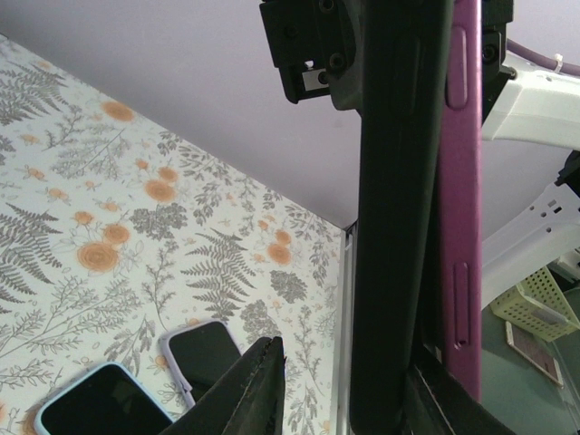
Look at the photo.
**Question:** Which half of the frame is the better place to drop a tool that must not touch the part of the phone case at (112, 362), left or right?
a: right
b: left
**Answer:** a

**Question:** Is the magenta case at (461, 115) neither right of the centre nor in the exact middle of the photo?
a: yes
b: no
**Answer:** b

